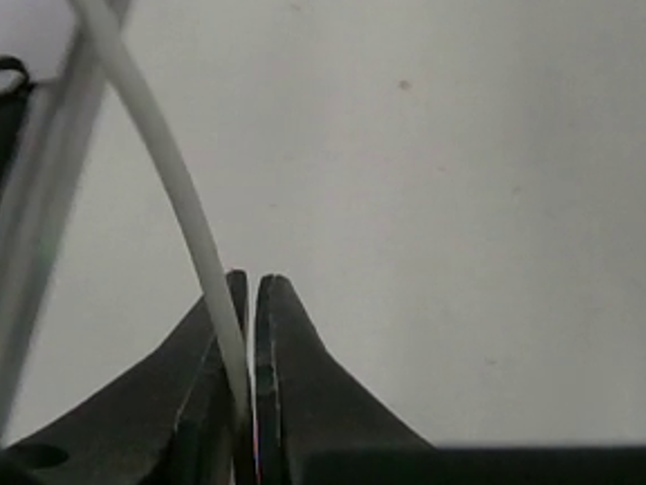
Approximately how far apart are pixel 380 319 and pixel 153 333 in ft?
0.40

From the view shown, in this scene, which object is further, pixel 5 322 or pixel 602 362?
pixel 5 322

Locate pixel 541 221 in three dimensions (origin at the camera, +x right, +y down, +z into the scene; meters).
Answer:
(0.104, -0.010, 0.423)

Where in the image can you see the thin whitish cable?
[111, 28]

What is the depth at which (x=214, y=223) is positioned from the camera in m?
0.49

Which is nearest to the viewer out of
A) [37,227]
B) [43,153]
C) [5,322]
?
[5,322]

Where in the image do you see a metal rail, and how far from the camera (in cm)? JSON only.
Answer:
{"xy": [34, 212], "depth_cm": 55.9}

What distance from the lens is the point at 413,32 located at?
1.750ft

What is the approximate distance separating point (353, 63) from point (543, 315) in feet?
0.70

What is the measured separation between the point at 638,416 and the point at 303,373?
11.38 inches

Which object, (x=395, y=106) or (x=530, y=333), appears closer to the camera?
(x=530, y=333)

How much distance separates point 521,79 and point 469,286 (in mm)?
135

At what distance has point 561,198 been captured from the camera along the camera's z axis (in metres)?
0.43

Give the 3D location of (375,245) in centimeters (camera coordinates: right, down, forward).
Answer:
(2.6, 0.1, 44.6)

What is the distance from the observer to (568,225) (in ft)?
1.37

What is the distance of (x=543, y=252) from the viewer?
413mm

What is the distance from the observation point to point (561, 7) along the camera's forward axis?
0.51m

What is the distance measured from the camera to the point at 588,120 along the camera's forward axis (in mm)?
450

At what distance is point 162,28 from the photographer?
0.62 metres
